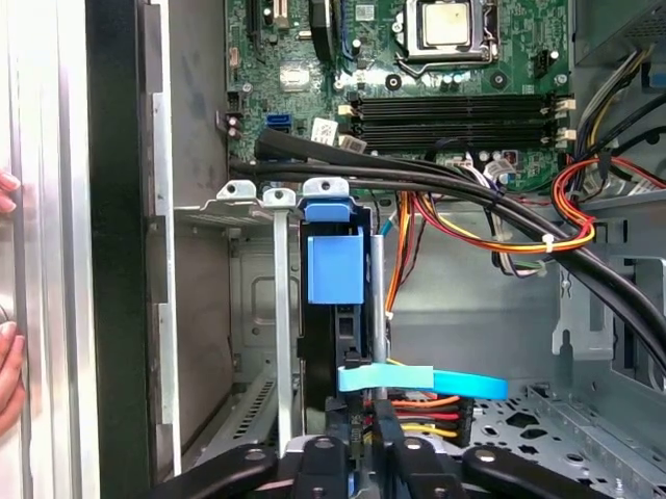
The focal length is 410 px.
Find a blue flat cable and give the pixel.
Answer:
[446,384]

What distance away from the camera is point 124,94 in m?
0.140

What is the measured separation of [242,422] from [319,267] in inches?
4.68

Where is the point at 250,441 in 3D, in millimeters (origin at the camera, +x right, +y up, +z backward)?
(-41, -91, -200)

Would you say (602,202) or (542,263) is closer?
(602,202)

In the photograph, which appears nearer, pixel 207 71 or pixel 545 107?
pixel 207 71

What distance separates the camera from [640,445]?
0.227 meters

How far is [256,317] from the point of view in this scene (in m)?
0.313

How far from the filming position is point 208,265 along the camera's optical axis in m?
0.262

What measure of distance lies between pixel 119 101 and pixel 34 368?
0.283 m

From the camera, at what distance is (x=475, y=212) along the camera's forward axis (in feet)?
1.011

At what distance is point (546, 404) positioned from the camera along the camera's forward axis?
275mm

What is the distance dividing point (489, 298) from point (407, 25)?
208mm

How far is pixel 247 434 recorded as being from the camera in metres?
0.210

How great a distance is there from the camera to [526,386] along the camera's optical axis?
1.007ft

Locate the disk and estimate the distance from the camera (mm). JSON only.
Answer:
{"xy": [335, 265], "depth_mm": 155}

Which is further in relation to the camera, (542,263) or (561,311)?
(542,263)

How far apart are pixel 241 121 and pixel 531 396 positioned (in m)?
0.288

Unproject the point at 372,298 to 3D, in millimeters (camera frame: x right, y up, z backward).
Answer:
(16, -18, -166)
